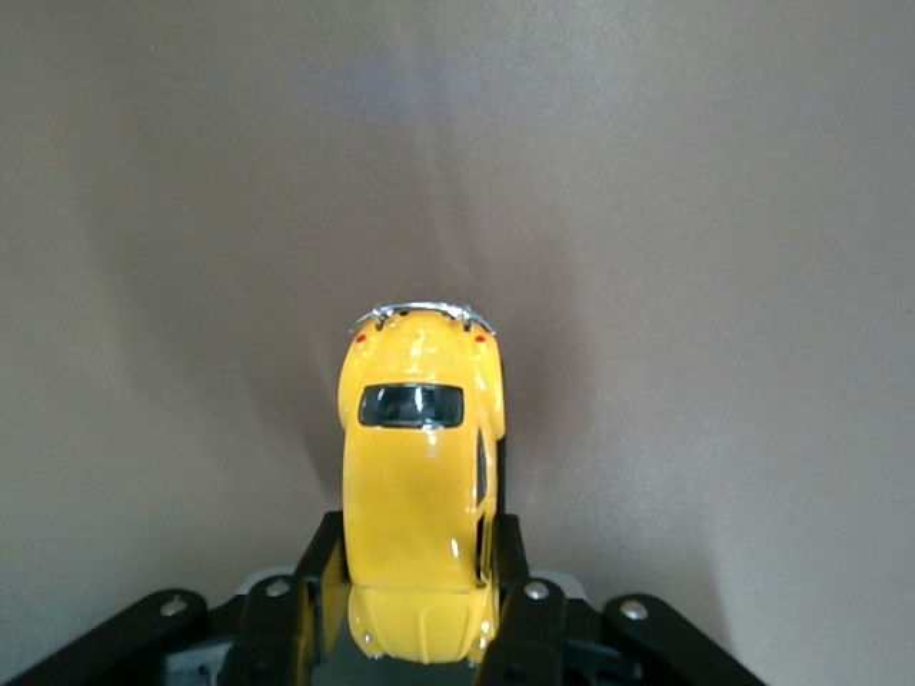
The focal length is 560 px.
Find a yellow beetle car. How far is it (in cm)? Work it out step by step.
Pixel: (421, 408)
Edge pixels: (343, 487), (496, 479)
Size in pixels = √((496 − 343)² + (487 − 479)²) = 153 px
Real size ≈ 3.8 cm
Distance from the camera = focal length × real size ÷ size in pixels = 560 × 3.8 ÷ 153 = 13.9 cm
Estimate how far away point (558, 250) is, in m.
0.16
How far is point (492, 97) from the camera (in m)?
0.15
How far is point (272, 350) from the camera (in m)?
0.17
